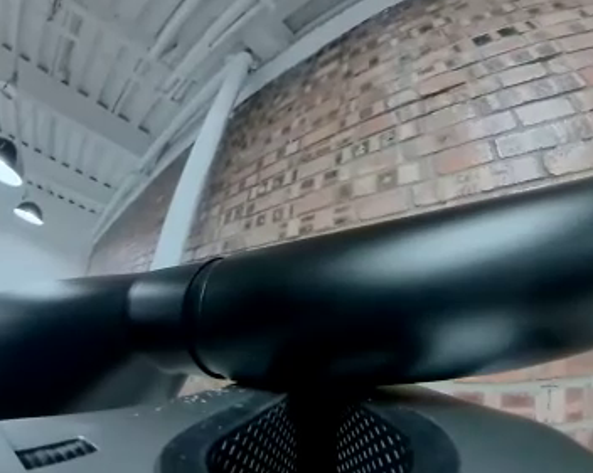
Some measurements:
**Question:** Depth estimate for the surface at [445, 34], please. Give it in centimetres. Digits only.
**Answer:** 58.1

**Question:** From where the camera stands, is the surface at [460, 46] or the surface at [177, 42] closer?
**Answer:** surface at [460, 46]

**Question:** Of the two, the surface at [506, 180] and the surface at [347, 202], which one is farther back?
**Answer:** surface at [347, 202]

